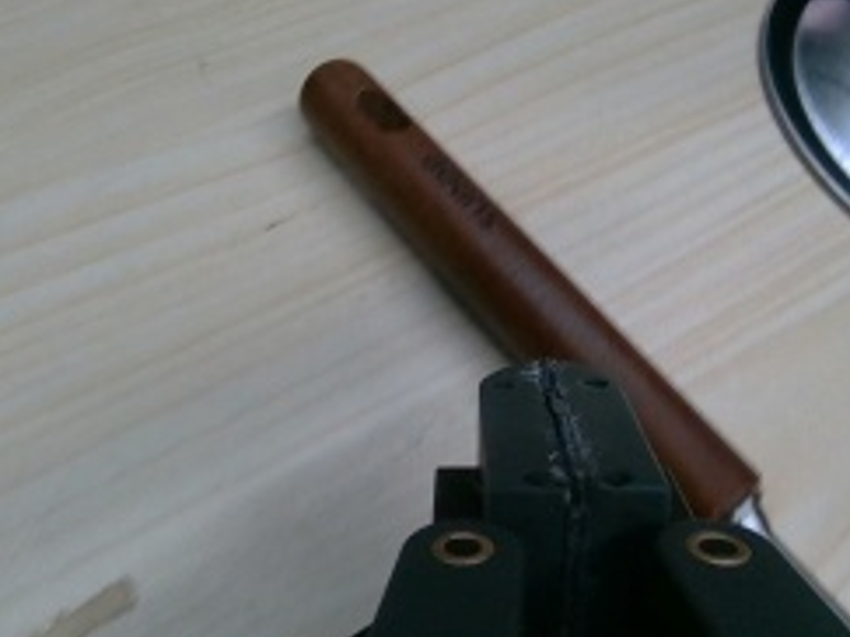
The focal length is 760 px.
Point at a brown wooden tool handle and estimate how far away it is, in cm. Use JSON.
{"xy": [508, 281], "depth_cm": 14.7}
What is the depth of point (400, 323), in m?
0.16
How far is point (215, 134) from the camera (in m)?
0.18
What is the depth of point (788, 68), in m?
0.20
